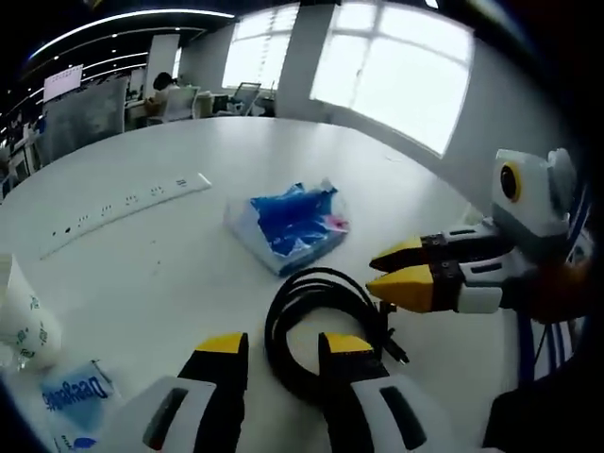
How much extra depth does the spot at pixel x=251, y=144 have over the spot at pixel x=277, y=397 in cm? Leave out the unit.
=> 33.1
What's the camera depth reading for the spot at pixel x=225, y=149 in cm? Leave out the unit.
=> 40.0
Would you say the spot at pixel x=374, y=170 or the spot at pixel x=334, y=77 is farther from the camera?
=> spot at pixel x=334, y=77
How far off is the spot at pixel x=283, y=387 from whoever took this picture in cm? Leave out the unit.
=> 11.8
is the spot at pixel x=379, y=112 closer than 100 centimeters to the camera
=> no
